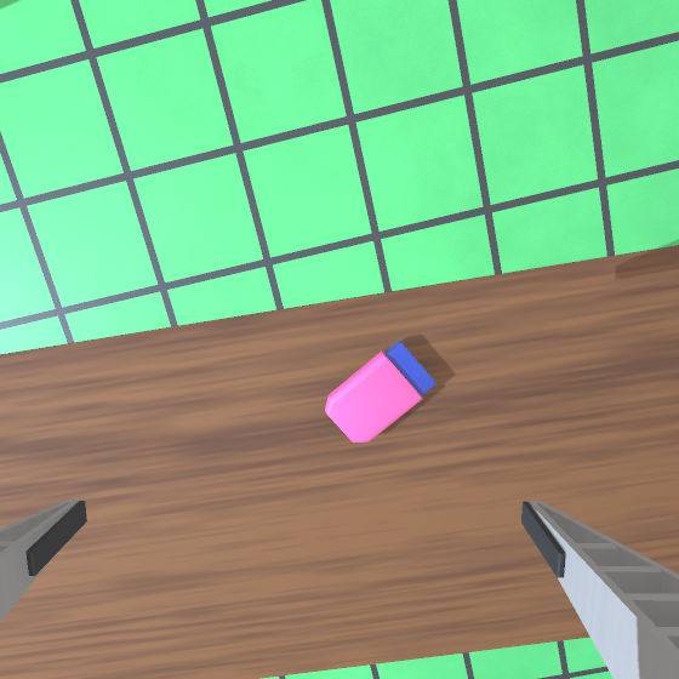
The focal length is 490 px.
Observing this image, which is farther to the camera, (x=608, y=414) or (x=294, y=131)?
(x=608, y=414)

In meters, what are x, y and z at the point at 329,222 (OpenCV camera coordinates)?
(-0.005, -0.056, 0.236)

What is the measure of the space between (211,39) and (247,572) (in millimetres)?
270

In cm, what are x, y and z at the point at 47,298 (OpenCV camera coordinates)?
(-14.5, -2.0, 24.5)

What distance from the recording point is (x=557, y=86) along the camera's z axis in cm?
22.2

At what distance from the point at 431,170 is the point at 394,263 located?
0.046m

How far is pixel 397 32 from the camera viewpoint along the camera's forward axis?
0.218m

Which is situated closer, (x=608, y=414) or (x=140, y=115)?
(x=140, y=115)

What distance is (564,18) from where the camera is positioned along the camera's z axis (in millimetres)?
216

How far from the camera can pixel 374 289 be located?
24.2cm

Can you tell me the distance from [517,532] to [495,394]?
80 millimetres

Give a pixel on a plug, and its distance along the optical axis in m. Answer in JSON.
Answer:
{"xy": [378, 393], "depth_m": 0.241}

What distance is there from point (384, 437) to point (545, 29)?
20.3 centimetres

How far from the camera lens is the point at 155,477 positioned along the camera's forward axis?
26.4cm

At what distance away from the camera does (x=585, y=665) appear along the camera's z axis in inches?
11.21

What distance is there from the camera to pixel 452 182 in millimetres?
231

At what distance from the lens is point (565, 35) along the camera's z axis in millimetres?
218

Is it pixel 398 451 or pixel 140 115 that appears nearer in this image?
pixel 140 115
